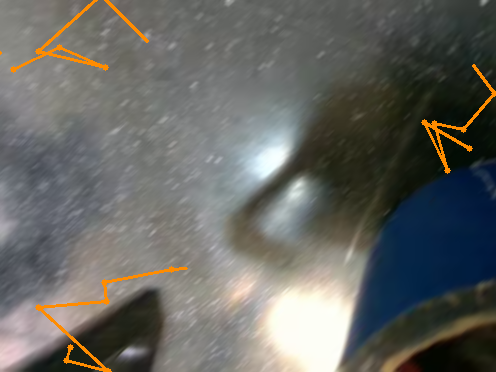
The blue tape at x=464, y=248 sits 4.6 cm from the gripper's fingertips.
